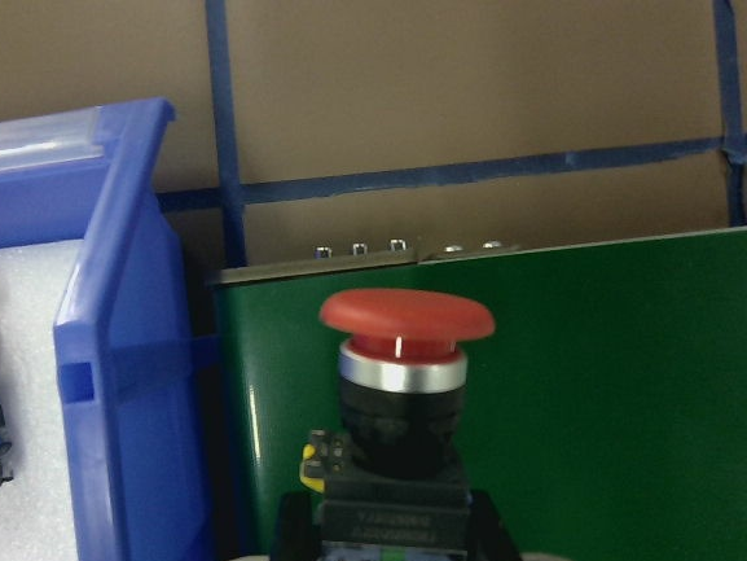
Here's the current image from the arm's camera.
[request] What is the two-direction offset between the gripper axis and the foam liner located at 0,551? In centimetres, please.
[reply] Left: 16.5 cm; down: 6.2 cm
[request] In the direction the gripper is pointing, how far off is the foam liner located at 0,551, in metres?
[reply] Approx. 0.103 m
